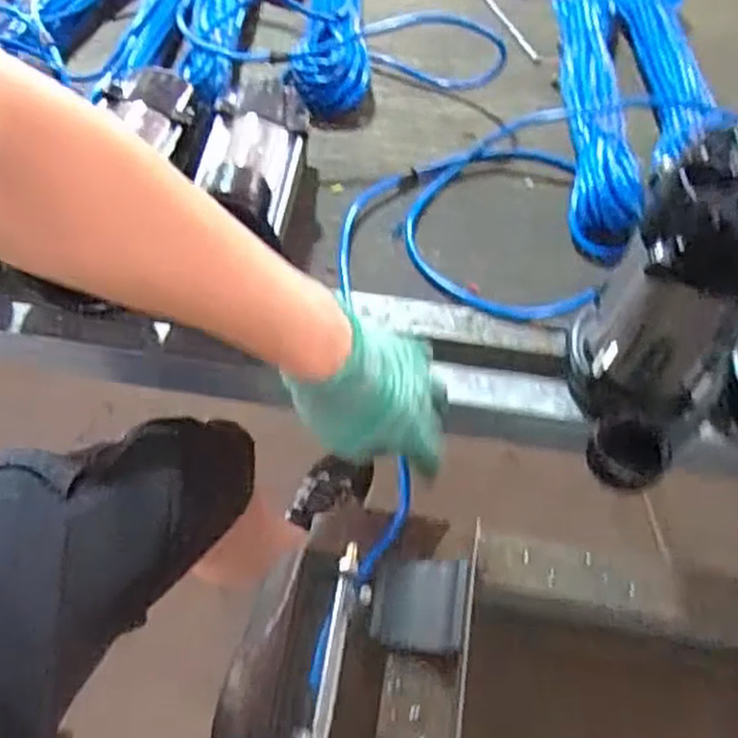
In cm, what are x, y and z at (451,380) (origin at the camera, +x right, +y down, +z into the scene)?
(6.8, 0.9, 64.4)

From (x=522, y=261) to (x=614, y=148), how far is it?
5.49 inches

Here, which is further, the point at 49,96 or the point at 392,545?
the point at 392,545

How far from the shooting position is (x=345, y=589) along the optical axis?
485mm

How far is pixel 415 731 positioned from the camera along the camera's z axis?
512 mm

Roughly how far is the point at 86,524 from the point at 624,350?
17.60 inches

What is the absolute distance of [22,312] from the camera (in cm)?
66.4

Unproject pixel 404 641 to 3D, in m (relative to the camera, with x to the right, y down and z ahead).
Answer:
(0.023, 0.184, 0.524)

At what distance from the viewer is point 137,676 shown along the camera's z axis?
1.187 m

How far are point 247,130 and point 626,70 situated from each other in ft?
1.560

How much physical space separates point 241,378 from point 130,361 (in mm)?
101

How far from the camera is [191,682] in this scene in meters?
1.198

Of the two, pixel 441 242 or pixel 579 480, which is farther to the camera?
pixel 579 480

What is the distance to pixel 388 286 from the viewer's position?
0.689m

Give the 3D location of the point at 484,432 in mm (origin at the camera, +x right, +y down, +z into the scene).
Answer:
(98, 54, 663)

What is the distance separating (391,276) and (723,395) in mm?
290

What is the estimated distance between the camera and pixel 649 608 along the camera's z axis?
1.850 feet

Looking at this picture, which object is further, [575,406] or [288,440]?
[288,440]

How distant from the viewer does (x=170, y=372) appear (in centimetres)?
65.9

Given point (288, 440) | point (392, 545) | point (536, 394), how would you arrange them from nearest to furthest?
point (392, 545) → point (536, 394) → point (288, 440)

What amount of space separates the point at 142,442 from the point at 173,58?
42.9cm

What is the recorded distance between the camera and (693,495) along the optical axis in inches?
46.89

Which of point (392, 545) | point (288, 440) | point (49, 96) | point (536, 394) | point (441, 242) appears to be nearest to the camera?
point (49, 96)
